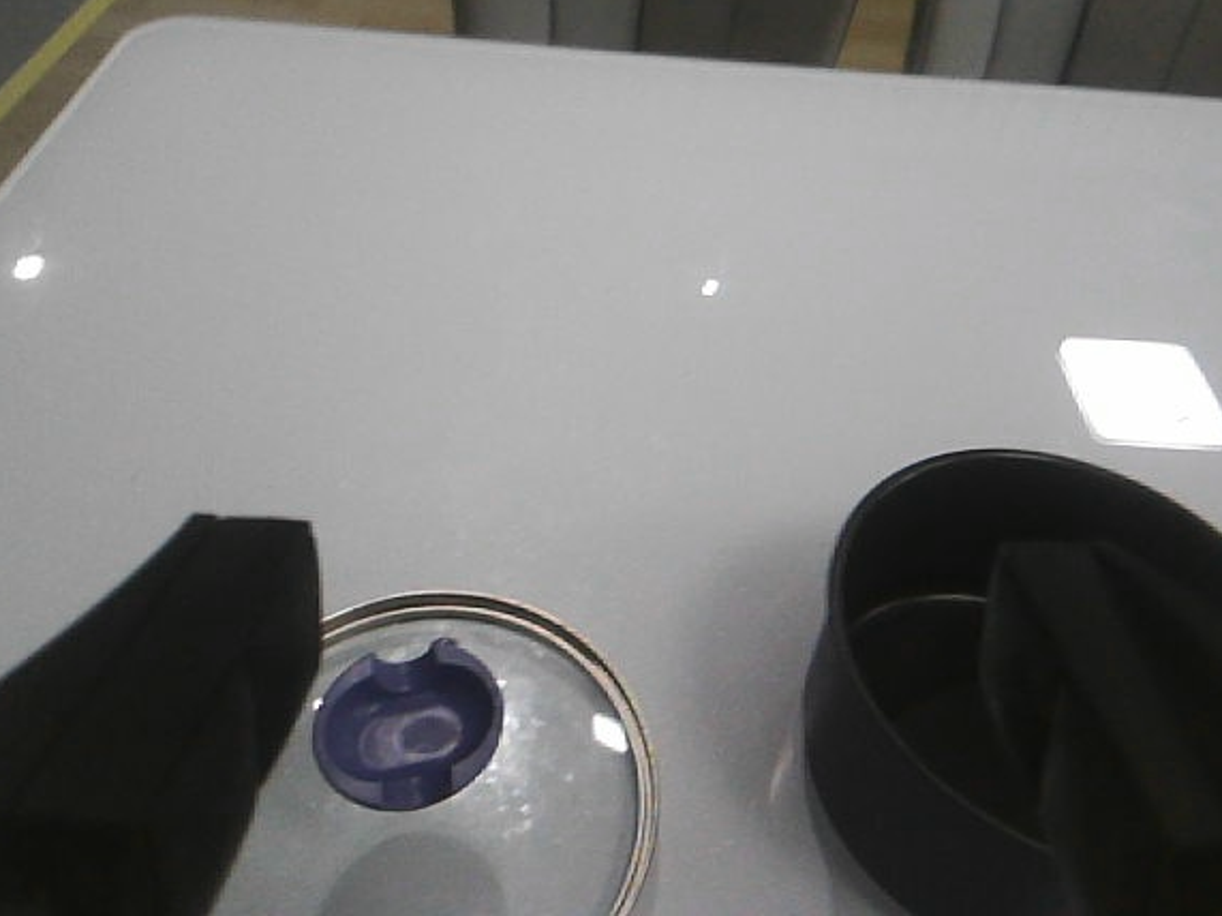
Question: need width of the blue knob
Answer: That'd be about 6.0 cm.

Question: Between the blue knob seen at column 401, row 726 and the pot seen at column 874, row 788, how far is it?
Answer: My estimate is 15.7 cm.

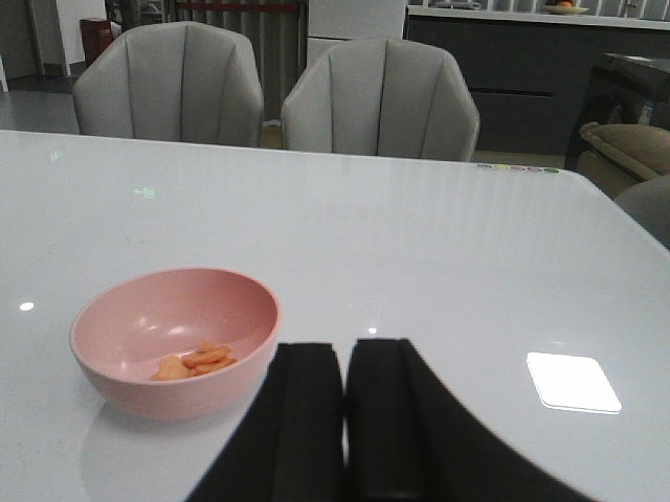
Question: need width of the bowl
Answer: That'd be about 12.6 cm.

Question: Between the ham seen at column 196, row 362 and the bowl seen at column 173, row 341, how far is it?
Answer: My estimate is 3.2 cm.

